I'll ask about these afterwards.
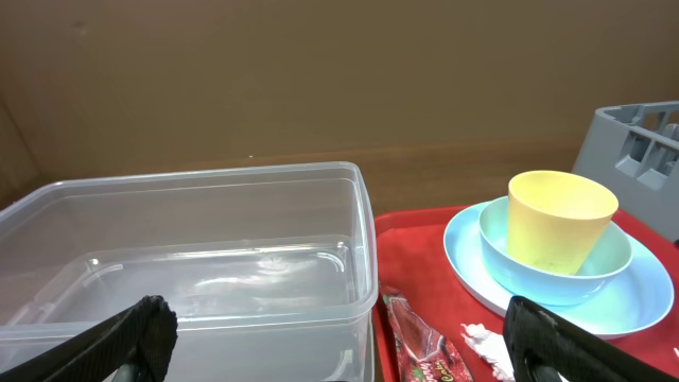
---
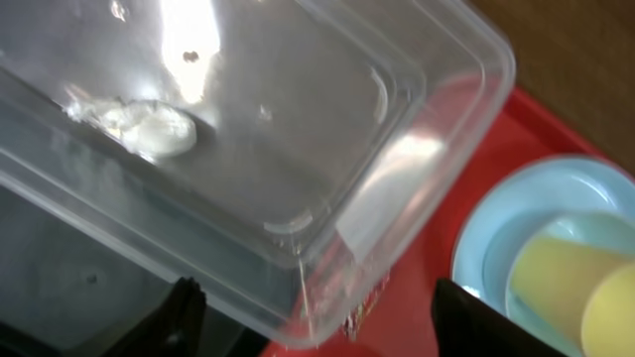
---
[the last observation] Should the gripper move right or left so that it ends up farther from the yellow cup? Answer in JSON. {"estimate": "left"}
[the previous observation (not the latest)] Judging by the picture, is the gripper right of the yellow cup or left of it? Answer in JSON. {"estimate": "left"}
